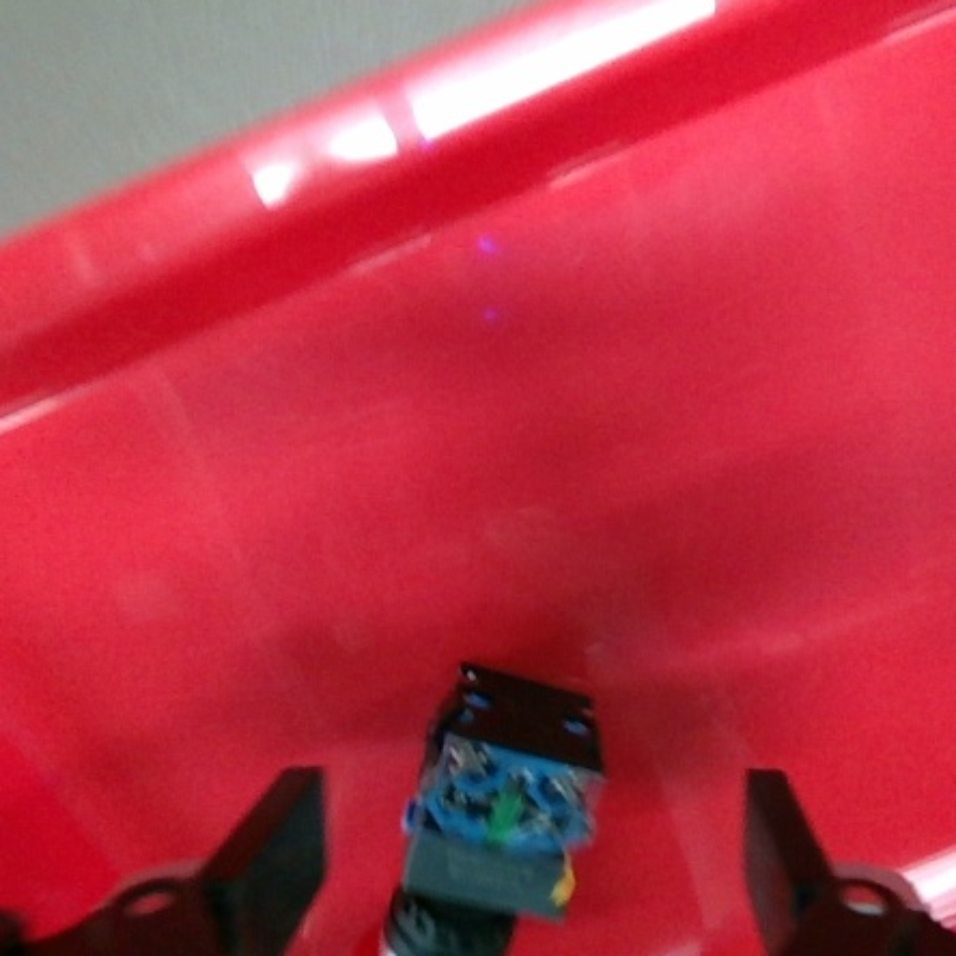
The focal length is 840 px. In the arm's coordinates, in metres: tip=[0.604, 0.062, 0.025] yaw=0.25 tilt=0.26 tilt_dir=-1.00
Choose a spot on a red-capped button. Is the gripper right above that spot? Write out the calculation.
Red-capped button: pixel (507, 804)
Going straight down, the gripper lands at: (535, 789)
Gap right in the image ≈ -0.006 m
Gap up in the image ≈ -0.003 m
Image right, in the arm's axes = (cos(yaw), sin(yaw)) = (cos(0.25), sin(0.25)) = (0.969, 0.247)
Image up, in the arm's axes = (-sin(yaw), cos(yaw)) = (-0.247, 0.969)
Move = gap right × image right + gap up × image up = -0.006 × (0.969, 0.247) + (-0.003) × (-0.247, 0.969) = (-0.005, -0.004) m
Target = tip + move = (0.604, 0.062) + (-0.005, -0.004) = (0.599, 0.058) m
Distance to move = √((-0.005)² + (-0.004)²) = 0.006 m
Lined up (within 0.02 m)? 0.006 < 0.02, so yes
